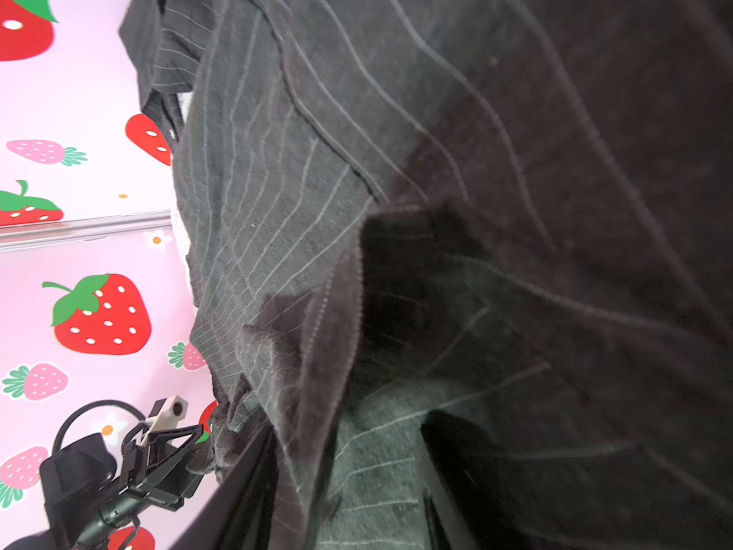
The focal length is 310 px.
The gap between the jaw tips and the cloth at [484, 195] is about 78 mm.
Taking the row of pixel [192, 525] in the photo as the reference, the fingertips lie above it.
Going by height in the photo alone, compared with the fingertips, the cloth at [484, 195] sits higher.
